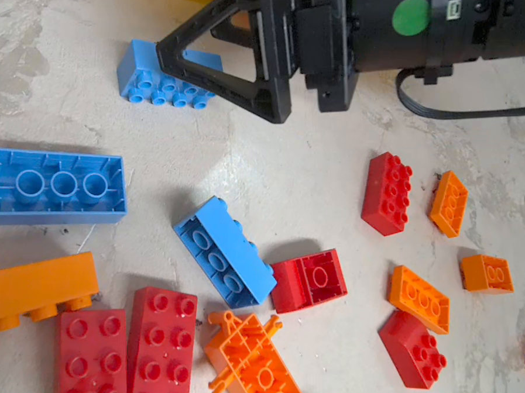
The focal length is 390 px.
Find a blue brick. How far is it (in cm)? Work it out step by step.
Location: (211, 235)
Opposite edges: (196, 212), (260, 302)
Apparent span = √((260 − 196)² + (302 − 212)²) = 110 px
Real span ≈ 6.2 cm
Distance from the camera = focal length × real span / apparent span = 390 × 6.2 / 110 = 22.0 cm
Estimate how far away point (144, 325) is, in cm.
20.5
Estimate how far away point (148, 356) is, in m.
0.202
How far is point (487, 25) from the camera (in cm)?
16.8
